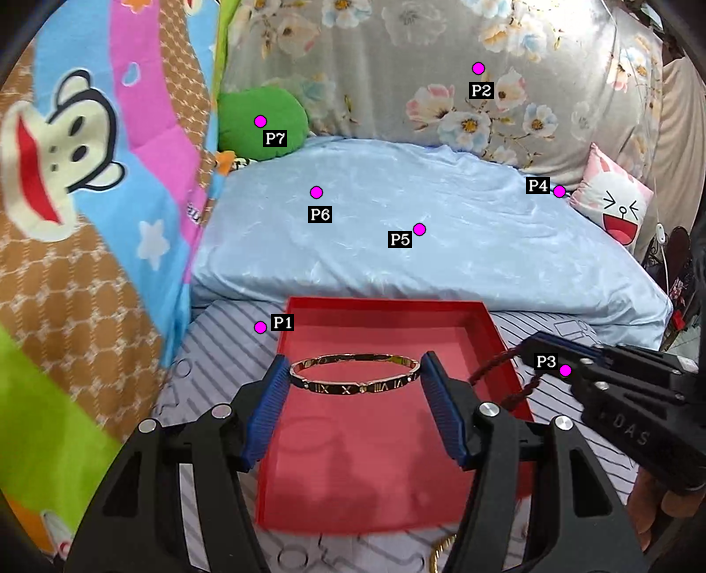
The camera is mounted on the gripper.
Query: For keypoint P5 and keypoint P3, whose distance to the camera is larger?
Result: Keypoint P5
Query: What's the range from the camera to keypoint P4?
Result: 873 mm
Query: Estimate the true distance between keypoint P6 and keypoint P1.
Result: 346 mm
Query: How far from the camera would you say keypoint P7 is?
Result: 705 mm
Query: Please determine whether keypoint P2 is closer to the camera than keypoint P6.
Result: No
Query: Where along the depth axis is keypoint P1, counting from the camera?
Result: 329 mm
